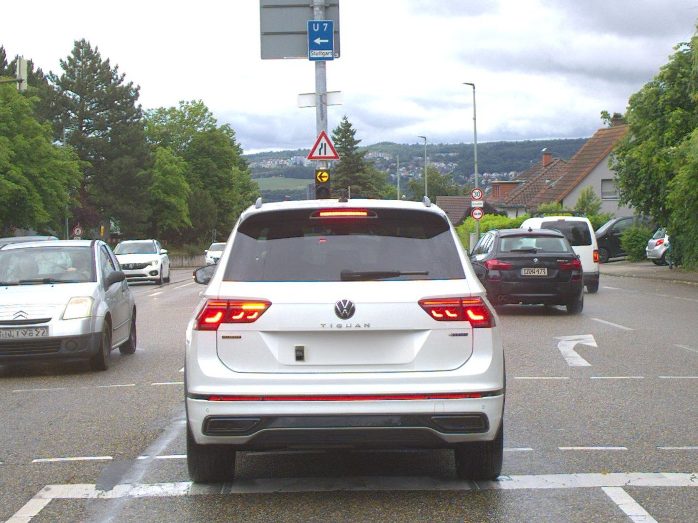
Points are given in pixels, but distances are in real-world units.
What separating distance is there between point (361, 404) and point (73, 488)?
2.04 m

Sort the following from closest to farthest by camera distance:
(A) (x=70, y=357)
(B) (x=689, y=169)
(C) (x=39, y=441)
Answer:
(C) (x=39, y=441)
(A) (x=70, y=357)
(B) (x=689, y=169)

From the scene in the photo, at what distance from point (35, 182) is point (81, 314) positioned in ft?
205

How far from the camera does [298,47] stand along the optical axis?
40.8 meters

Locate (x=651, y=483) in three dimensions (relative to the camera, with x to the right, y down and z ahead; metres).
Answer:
(1.78, 1.30, 9.60)

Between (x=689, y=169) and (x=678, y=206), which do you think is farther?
(x=678, y=206)

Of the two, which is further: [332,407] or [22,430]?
[22,430]

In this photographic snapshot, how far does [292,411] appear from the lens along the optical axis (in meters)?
8.57

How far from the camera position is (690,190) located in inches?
1862

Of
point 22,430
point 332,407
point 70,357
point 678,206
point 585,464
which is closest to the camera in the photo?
point 332,407

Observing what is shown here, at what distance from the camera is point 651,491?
9.25m

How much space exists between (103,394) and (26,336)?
2.78 meters

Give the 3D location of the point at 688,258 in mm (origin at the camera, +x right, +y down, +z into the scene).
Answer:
(11310, -94, 54214)

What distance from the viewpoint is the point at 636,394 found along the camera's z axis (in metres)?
14.8

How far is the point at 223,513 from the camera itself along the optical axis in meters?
8.69

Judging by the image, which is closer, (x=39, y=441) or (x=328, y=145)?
(x=39, y=441)

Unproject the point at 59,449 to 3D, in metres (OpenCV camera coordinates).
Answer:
(-2.02, 1.30, 11.42)

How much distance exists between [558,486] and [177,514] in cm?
231

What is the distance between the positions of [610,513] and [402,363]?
1.34 meters

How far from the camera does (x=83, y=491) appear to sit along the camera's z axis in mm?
9373

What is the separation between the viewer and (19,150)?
73.2 metres

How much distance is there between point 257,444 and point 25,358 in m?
9.70

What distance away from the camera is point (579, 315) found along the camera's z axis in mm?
27246
